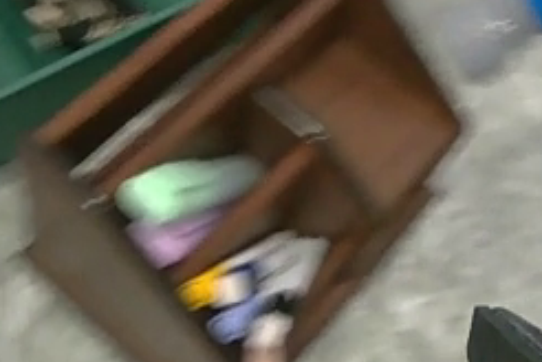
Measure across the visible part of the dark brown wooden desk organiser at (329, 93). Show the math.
Actual size ≈ 21.2 cm
Opposite edges: (97, 321), (388, 11)
Size in pixels = √((388 - 97)² + (321 - 11)²) = 425 px
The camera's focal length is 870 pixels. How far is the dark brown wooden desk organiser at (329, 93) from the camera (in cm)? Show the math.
Distance from the camera = focal length × actual size / size in pixels = 870 × 21.2 / 425 = 43.4 cm
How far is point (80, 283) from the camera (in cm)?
42.5
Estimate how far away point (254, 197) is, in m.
0.387
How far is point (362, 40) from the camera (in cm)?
44.5
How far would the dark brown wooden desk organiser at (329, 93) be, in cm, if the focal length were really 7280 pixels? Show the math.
Distance from the camera = focal length × actual size / size in pixels = 7280 × 21.2 / 425 = 363.1 cm
